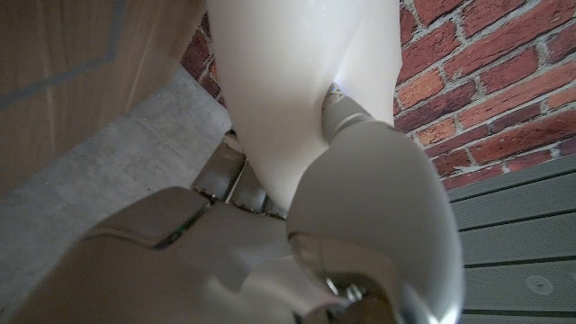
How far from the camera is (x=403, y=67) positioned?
445 mm

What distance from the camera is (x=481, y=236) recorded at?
1095mm

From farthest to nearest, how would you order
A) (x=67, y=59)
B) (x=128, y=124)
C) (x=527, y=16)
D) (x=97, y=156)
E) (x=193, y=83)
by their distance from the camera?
(x=193, y=83) > (x=128, y=124) > (x=97, y=156) > (x=527, y=16) > (x=67, y=59)

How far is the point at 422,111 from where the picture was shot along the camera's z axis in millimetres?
500

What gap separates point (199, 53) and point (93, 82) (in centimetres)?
27.7

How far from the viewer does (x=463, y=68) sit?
0.423 meters

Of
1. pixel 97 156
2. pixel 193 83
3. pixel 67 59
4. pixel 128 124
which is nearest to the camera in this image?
pixel 67 59

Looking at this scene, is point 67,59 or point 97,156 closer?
point 67,59

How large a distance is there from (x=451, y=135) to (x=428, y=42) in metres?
0.244

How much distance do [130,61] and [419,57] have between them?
56.3 centimetres

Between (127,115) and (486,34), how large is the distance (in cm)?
79.6

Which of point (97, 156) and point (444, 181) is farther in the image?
point (444, 181)

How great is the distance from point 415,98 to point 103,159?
726mm

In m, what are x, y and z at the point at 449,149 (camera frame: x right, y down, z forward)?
(0.441, -0.050, 0.561)

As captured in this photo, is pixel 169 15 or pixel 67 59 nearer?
pixel 67 59

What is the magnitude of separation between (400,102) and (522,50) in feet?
0.703

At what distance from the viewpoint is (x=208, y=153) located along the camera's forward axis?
0.629 meters

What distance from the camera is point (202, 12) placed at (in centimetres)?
44.7

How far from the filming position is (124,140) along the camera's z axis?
1.570ft

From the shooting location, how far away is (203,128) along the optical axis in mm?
649

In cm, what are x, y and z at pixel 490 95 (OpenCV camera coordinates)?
(44.3, -15.1, 44.6)

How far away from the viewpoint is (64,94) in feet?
0.915

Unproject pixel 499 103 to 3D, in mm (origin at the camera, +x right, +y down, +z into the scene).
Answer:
(470, -137, 455)
